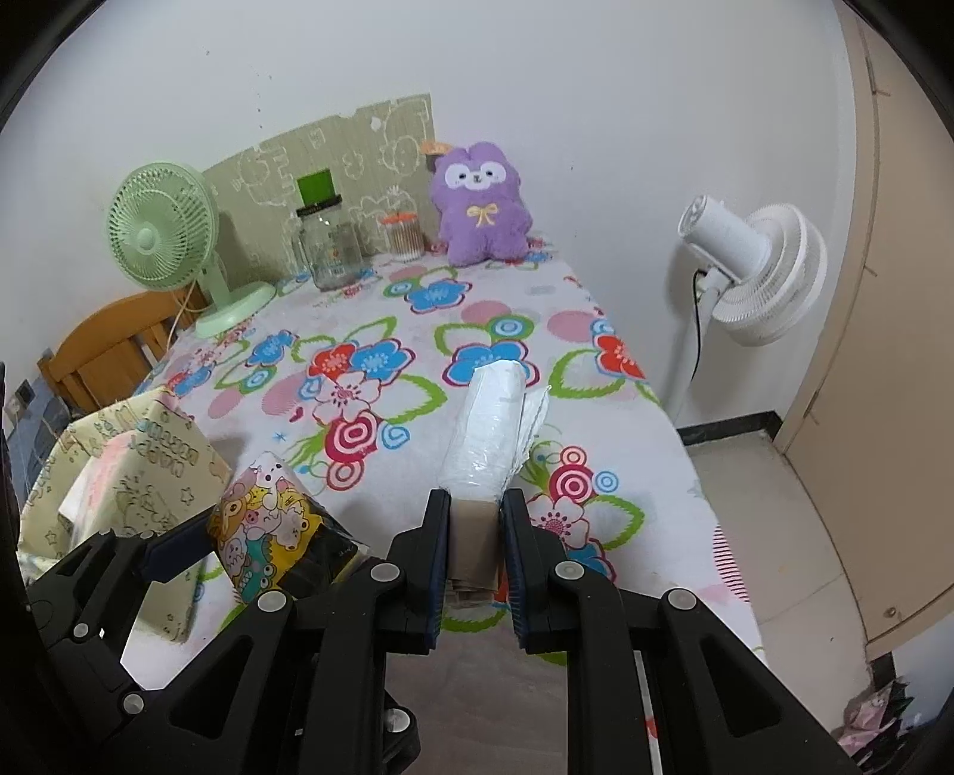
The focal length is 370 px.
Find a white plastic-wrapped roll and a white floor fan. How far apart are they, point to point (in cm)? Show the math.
White plastic-wrapped roll: at (489, 430), depth ≈ 12.8 cm
White floor fan: at (751, 262), depth ≈ 44.8 cm
Difference in the image plane ≈ 52.3 cm
Depth difference = 44.8 - 12.8 = 32.0 cm
Total distance = sqrt(difference in the image plane^2 + depth difference^2) = sqrt(52.3^2 + 32.0^2) = 61.3 cm
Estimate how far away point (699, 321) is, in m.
0.574
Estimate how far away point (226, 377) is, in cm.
38.5
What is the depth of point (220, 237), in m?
0.552
